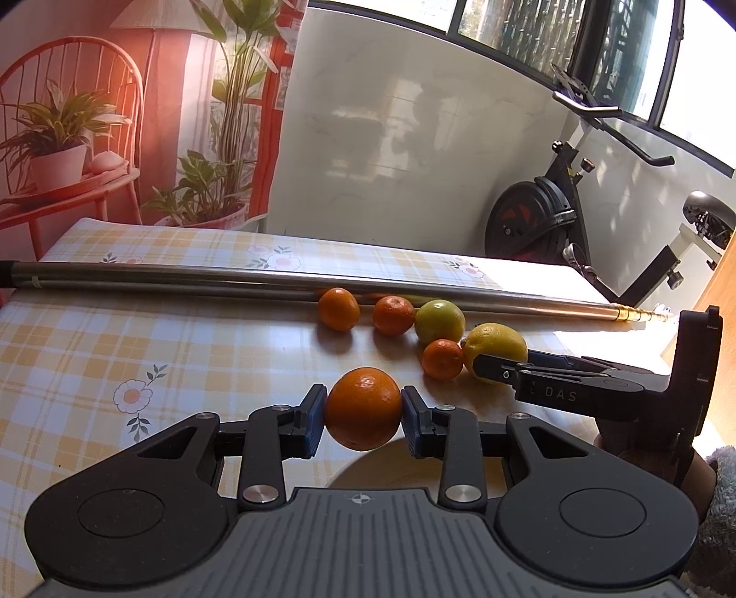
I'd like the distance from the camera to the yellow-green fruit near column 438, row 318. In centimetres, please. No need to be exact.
About 31 cm.

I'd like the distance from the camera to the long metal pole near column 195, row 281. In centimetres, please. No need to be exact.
About 29 cm.

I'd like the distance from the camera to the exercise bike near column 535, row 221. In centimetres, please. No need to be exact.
About 118 cm.

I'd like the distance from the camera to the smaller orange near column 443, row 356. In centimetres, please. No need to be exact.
About 29 cm.

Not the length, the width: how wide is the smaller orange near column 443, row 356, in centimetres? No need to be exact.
Looks like 4 cm.

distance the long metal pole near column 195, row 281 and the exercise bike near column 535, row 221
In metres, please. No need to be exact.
About 1.25 m, straight-line.

